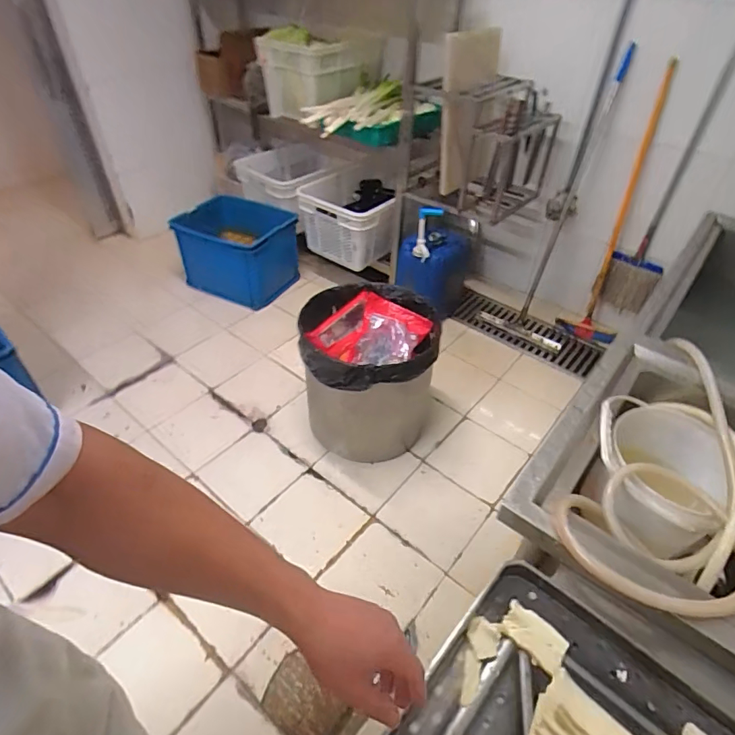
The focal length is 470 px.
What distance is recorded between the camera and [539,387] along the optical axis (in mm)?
1990

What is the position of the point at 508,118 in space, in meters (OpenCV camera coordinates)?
(0.527, -0.933, 1.743)

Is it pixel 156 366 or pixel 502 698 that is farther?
pixel 156 366

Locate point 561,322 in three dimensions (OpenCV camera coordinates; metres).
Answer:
(0.955, -0.221, 2.291)

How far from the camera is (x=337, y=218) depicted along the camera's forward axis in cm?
210.0

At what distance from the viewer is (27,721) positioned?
0.342m

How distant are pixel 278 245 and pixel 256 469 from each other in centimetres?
113.4

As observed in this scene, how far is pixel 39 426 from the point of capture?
1.153ft

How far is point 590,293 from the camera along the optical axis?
2241mm

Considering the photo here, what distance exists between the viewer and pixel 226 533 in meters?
0.429

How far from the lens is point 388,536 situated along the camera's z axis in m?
1.518

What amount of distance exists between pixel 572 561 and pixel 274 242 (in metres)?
1.932

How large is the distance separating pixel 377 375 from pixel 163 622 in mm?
927

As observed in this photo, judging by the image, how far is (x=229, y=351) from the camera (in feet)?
7.020

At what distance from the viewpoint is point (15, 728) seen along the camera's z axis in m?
0.326

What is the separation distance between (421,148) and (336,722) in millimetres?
2062

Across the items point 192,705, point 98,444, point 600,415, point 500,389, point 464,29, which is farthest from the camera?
point 500,389

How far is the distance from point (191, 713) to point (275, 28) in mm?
2174

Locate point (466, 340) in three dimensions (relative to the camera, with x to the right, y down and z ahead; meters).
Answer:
(0.465, -0.125, 2.190)

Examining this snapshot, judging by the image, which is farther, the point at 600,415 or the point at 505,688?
the point at 600,415

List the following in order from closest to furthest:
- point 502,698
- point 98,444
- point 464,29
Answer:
point 98,444
point 502,698
point 464,29

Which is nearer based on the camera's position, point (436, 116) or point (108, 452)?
point (108, 452)

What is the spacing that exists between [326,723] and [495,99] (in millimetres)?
2010
